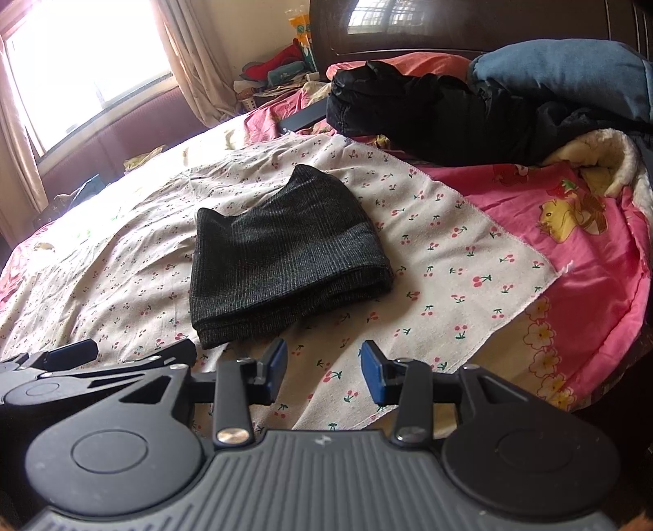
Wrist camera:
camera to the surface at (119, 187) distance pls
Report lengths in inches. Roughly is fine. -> Close to 36 in.
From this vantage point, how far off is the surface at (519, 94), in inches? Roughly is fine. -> The depth is 13 in.
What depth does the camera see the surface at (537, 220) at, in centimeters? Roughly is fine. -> Roughly 26 cm from the viewpoint.
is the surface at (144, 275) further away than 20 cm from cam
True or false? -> True.
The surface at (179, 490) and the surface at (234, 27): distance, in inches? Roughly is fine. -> approx 99 in
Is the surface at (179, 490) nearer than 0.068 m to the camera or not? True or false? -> True.
